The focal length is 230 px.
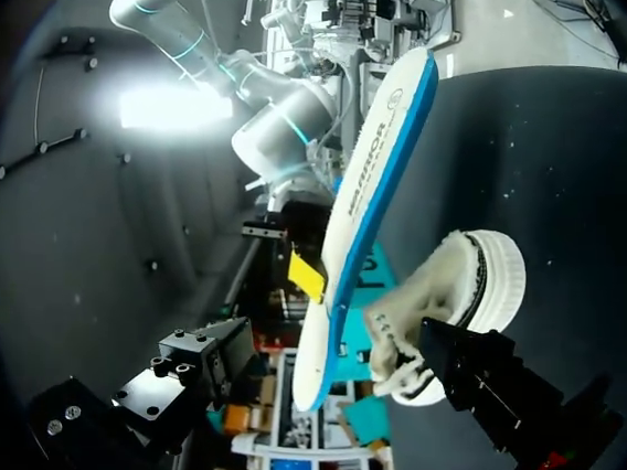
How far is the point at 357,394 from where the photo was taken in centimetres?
185.3

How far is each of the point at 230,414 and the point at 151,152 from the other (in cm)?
322.3

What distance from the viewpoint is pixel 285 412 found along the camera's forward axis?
176.1 cm

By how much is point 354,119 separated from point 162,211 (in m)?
2.862

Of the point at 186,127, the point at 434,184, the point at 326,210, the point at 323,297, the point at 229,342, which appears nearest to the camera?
the point at 229,342

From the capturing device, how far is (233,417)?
176.7 centimetres

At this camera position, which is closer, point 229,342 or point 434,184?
point 229,342

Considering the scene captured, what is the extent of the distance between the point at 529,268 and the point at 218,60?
71.5 cm

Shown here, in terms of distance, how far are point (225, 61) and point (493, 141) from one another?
635 mm

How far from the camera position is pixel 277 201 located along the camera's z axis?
31.1 cm

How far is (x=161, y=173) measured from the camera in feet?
8.677

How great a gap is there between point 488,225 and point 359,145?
13.6 cm

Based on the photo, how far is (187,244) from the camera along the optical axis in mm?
3388

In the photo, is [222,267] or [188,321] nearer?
[188,321]

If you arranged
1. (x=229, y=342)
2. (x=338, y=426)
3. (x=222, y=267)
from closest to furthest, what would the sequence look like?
(x=229, y=342) → (x=338, y=426) → (x=222, y=267)

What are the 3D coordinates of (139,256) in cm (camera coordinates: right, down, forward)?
(-223.2, 24.8, 236.1)

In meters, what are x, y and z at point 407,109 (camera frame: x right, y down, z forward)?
(0.034, -0.047, 0.073)

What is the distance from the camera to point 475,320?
0.417 feet

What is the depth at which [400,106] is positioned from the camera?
84 mm

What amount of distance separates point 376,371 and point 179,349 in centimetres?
23.0

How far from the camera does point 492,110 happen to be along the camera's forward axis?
0.137 meters

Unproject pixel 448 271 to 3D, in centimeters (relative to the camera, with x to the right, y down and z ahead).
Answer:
(11.2, 3.1, 17.0)

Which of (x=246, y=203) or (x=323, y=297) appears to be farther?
(x=246, y=203)
